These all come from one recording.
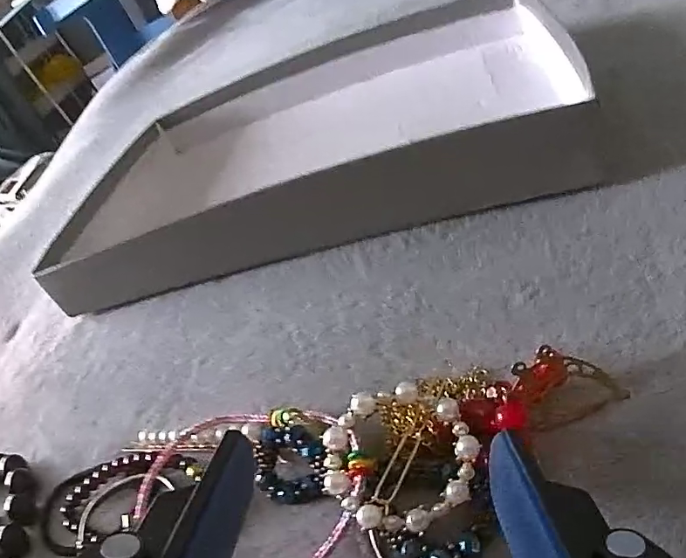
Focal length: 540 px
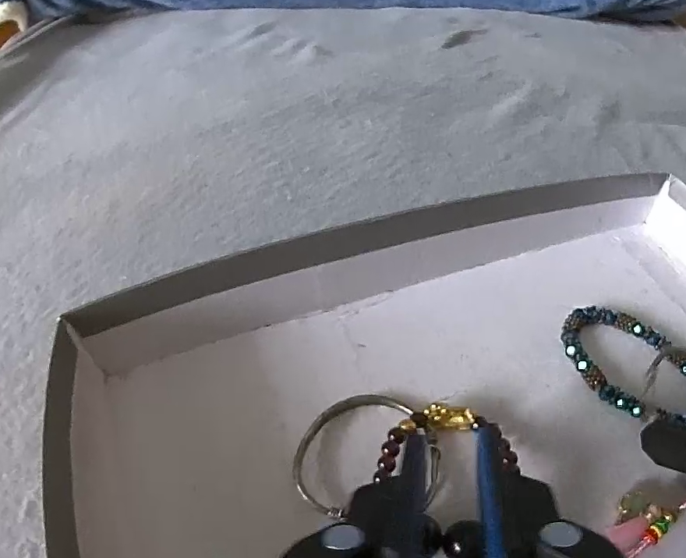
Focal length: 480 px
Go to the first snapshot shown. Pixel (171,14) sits 1.045m from the camera.
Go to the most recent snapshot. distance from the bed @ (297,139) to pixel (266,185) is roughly 0.054m
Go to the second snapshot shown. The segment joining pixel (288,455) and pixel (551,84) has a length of 0.404m.
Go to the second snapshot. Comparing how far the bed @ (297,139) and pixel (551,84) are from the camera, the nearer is the bed @ (297,139).
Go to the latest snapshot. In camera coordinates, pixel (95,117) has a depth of 0.361m.
